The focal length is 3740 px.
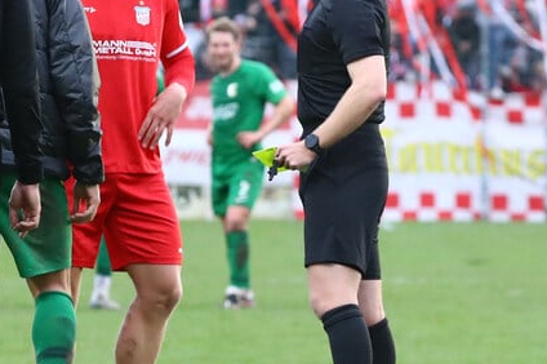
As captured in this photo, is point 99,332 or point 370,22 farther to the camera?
point 99,332

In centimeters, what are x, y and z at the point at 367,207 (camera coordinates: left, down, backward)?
(-31, 8, -1227)

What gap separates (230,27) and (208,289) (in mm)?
2033

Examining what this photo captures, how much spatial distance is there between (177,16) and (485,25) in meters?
30.6

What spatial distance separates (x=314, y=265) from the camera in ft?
40.3

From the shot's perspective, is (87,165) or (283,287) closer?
(87,165)

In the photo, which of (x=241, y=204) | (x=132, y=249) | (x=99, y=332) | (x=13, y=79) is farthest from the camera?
(x=241, y=204)

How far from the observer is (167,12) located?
14.1 metres

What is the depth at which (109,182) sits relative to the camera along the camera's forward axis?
44.7 feet

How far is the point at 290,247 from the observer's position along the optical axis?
122 ft

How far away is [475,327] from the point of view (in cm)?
2307

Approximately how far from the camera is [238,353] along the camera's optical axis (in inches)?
801

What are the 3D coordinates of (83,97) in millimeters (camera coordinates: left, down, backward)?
(636, -282, -12479)

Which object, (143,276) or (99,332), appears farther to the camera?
(99,332)

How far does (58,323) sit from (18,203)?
1.59 m

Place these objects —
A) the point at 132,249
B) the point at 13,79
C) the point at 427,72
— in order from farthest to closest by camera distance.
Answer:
the point at 427,72 > the point at 132,249 > the point at 13,79

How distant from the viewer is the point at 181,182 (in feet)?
147

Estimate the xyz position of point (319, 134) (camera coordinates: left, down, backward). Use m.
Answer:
(-0.15, -0.15, -11.99)

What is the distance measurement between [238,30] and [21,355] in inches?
330

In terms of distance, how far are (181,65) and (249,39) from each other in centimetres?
3024

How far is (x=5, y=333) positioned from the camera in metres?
21.9

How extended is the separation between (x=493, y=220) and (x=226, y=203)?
1667 cm

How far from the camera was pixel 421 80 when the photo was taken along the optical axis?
1748 inches
